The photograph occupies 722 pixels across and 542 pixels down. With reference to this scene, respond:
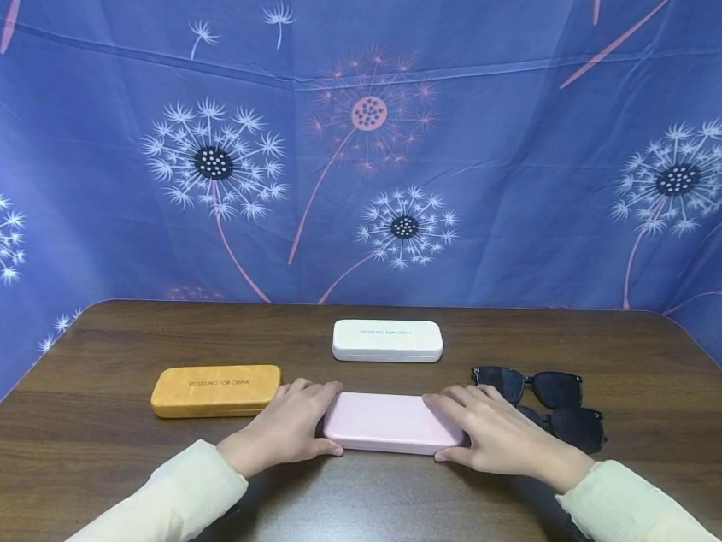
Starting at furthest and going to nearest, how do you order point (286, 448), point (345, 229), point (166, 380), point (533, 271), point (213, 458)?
point (533, 271), point (345, 229), point (166, 380), point (286, 448), point (213, 458)

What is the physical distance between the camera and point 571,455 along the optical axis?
0.374m

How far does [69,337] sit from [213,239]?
301mm

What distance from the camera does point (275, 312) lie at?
2.249 feet

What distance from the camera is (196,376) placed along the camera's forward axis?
509 mm

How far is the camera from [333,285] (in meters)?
0.668

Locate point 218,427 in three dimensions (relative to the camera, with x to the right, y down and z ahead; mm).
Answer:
(-180, 218, 487)

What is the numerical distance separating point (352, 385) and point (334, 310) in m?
0.191

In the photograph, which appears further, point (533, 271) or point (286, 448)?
point (533, 271)

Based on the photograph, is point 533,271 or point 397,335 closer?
point 397,335

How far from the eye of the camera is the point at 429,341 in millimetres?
584

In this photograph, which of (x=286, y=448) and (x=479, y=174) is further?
(x=479, y=174)

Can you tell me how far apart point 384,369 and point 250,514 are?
26.2 centimetres

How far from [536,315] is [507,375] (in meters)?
0.186

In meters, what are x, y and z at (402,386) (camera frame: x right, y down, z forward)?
(0.056, 0.173, 0.535)

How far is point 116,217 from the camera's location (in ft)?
1.849

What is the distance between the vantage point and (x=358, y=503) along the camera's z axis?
1.348 ft

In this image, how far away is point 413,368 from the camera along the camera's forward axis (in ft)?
1.914

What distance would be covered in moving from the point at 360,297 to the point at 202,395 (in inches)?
12.25

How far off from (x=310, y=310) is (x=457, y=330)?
0.252m

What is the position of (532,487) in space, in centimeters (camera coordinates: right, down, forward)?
(18.8, 26.3, 43.8)

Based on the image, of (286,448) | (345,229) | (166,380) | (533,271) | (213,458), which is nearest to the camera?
(213,458)

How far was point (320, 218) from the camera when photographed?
0.571m
